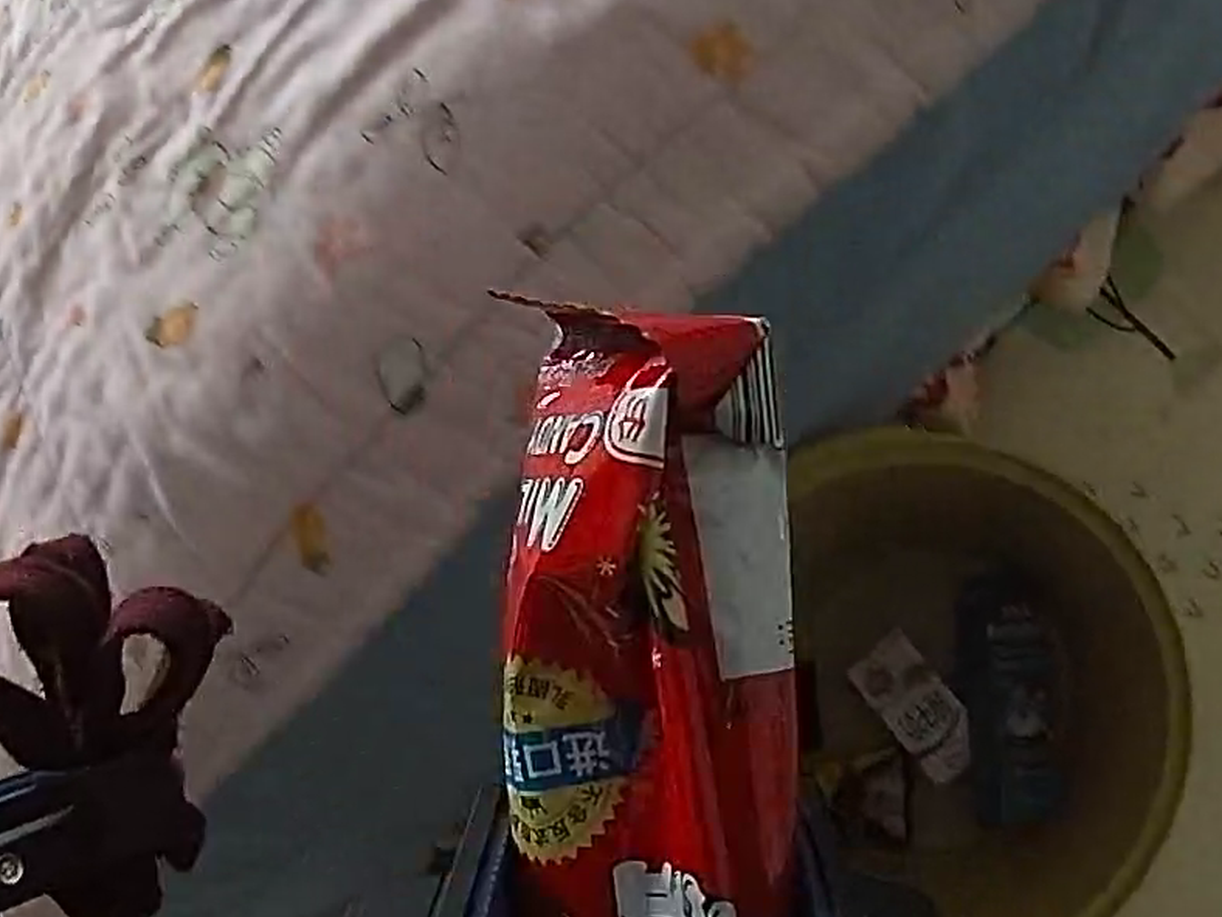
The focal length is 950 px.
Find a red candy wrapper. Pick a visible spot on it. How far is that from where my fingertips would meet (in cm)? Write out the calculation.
Where the fingertips would meet: at (640, 836), depth: about 12.9 cm
Red candy wrapper: at (652, 577), depth: about 9.6 cm
Forward = object depth - fingertip depth = 9.6 - 12.9 = -3.3 cm
Right of the fingertips: about 0.1 cm
Down from the fingertips: about -3.6 cm
Straight-line distance = sqrt(forward^2 + right^2 + down^2) = sqrt((-3.3)^2 + 0.1^2 + (-3.6)^2) = 4.9 cm
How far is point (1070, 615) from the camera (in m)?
0.600
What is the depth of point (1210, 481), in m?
0.630
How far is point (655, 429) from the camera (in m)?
0.100
